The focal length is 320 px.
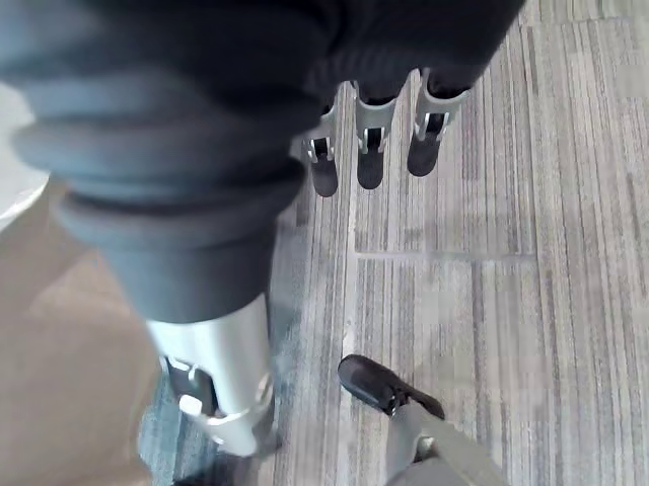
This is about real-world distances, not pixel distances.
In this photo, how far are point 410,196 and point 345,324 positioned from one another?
274 millimetres

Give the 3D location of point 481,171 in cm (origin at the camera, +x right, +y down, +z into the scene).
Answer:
(31.9, -16.1, 59.6)

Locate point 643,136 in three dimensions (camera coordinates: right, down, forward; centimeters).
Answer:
(57.8, -21.2, 54.4)

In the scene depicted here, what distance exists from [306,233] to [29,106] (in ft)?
1.939

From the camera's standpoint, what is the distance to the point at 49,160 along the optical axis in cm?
6.5

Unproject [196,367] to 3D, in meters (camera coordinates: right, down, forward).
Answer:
(-0.027, 0.026, 0.077)

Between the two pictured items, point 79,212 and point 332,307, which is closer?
point 79,212

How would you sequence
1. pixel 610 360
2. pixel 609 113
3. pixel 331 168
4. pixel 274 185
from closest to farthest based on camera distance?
pixel 274 185 < pixel 331 168 < pixel 610 360 < pixel 609 113

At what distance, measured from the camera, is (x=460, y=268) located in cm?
56.7

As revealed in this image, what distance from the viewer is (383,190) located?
63.2cm

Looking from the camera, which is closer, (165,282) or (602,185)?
(165,282)

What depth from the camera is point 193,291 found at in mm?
70

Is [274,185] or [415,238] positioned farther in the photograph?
[415,238]

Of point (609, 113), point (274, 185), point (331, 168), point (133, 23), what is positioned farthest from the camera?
point (609, 113)

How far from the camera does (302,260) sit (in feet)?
2.094

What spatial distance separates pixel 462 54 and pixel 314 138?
0.079 metres

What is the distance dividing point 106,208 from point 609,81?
84.1 centimetres

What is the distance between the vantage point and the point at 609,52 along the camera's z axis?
0.586 meters

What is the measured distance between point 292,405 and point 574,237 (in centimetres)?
56.6

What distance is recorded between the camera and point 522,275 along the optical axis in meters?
0.542

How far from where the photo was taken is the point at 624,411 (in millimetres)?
470

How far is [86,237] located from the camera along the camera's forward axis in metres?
0.066

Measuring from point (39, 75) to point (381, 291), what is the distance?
574 mm
